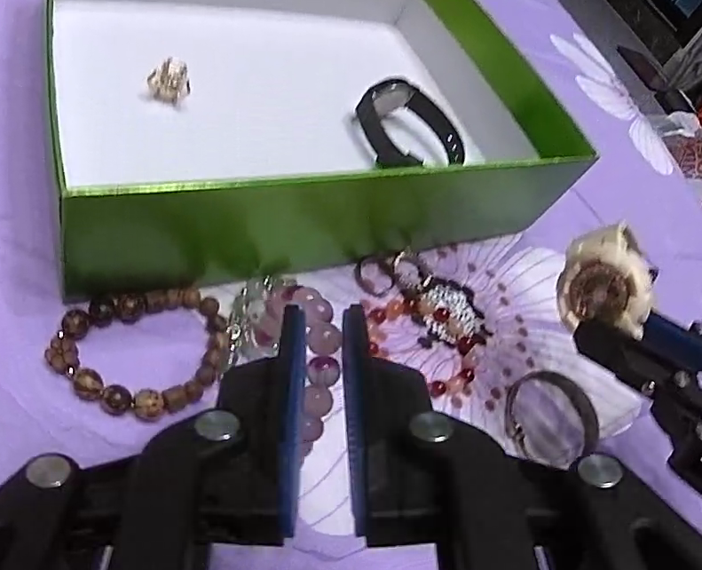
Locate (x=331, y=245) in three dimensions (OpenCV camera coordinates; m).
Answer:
(-0.008, -0.017, 0.236)

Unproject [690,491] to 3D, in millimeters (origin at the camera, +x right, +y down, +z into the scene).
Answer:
(219, 145, 288)

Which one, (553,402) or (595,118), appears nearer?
(553,402)

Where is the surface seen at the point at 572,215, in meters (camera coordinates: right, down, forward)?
(0.163, -0.046, 0.375)

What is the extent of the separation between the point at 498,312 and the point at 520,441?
0.243 ft

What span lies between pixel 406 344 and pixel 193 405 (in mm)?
104

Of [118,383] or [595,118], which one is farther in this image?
[595,118]

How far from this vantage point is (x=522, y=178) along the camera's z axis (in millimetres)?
255

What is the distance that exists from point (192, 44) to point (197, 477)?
290 millimetres

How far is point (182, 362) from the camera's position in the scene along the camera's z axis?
0.678 feet

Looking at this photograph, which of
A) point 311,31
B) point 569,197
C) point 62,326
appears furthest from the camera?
point 569,197

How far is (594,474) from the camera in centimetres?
6.8

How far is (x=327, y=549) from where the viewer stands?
194 millimetres

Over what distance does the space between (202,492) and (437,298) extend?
22.2 cm

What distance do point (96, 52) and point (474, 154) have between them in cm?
24.7

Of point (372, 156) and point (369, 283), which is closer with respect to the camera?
point (369, 283)

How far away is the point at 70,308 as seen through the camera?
0.193m

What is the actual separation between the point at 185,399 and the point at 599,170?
0.388m

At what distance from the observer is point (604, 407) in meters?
0.292

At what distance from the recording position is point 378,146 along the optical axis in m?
0.296

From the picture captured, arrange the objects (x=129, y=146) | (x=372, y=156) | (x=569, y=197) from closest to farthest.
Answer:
1. (x=129, y=146)
2. (x=372, y=156)
3. (x=569, y=197)

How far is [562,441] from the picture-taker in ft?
0.878

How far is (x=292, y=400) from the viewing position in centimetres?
8.7
